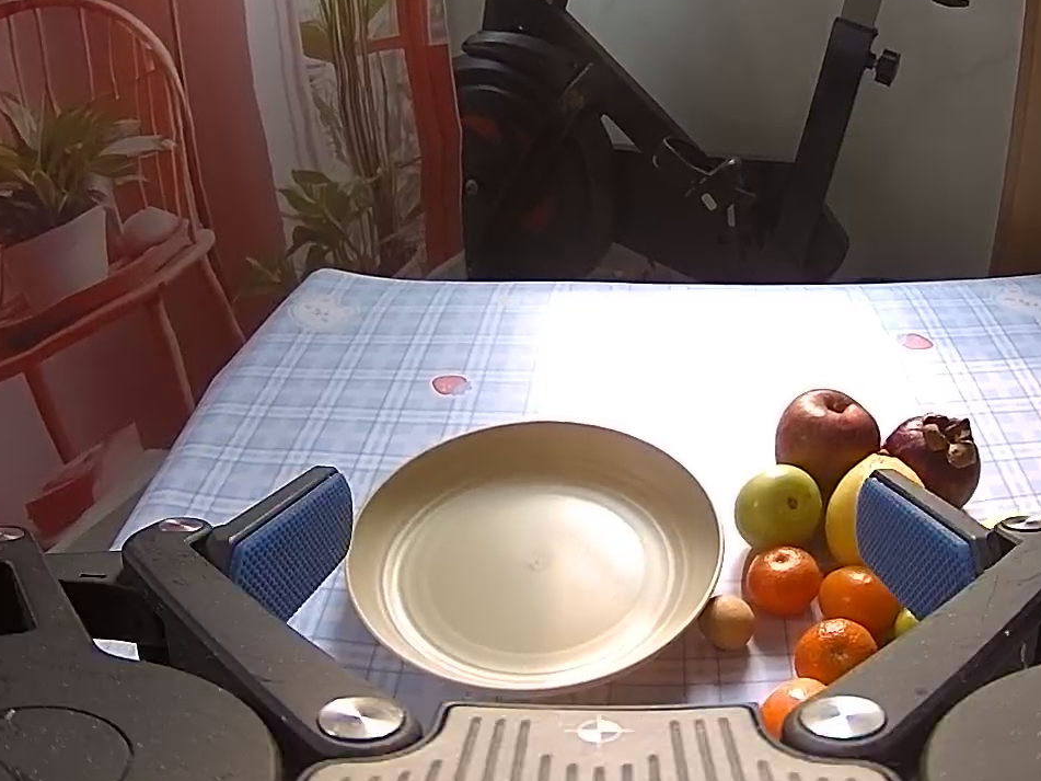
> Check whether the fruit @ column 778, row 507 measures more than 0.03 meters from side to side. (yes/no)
yes
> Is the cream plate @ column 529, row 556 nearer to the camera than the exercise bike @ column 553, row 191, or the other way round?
cream plate
